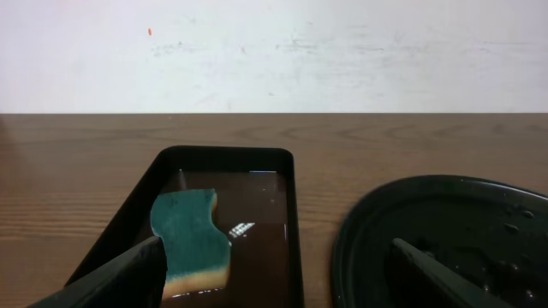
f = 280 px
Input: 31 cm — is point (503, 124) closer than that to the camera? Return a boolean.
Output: false
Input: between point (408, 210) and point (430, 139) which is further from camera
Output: point (430, 139)
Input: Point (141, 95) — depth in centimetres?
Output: 57.1
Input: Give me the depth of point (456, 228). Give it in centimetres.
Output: 32.2
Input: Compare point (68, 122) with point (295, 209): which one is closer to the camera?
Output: point (295, 209)
